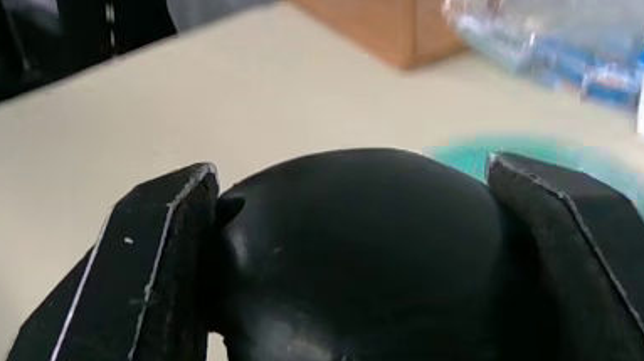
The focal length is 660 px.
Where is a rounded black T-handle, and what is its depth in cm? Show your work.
Position in the image: (375, 304)
Opposite edges: (227, 349), (543, 349)
Apparent size = 543 - 227 = 316 px
Real size: about 3.6 cm
Depth = focal length * real size / apparent size = 660 * 3.6 / 316 = 7.5 cm
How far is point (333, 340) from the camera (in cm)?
7.0
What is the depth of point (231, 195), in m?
0.094
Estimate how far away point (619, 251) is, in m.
0.066
